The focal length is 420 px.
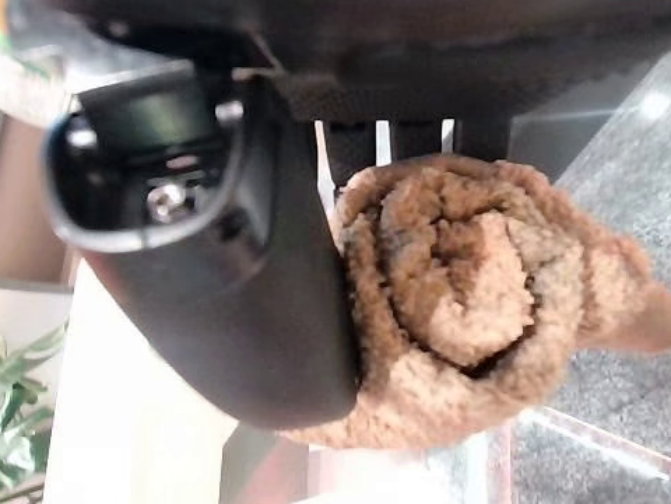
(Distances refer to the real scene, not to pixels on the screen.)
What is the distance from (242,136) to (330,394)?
0.164 ft

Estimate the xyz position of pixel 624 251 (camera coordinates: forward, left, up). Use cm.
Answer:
(10.2, -7.3, 0.0)

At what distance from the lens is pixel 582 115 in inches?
8.25

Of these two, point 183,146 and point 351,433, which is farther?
point 351,433

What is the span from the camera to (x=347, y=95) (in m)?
0.07

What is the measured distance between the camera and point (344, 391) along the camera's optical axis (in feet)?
0.27

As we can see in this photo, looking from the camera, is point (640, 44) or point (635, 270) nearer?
point (640, 44)

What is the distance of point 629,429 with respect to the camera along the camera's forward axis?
0.45m

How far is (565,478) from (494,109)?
0.57 meters

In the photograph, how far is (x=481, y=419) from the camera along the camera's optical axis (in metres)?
0.08

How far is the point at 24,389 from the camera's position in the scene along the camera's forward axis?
105.4 cm

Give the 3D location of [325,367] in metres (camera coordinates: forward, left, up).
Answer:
(0.079, 0.002, -0.021)

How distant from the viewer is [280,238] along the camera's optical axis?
0.06m

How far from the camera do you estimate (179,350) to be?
0.230 feet

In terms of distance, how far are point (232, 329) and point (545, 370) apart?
0.189ft

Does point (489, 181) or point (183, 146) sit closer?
point (183, 146)

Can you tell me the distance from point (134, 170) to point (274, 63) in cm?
2.5

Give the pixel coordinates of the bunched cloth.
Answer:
(467, 296)
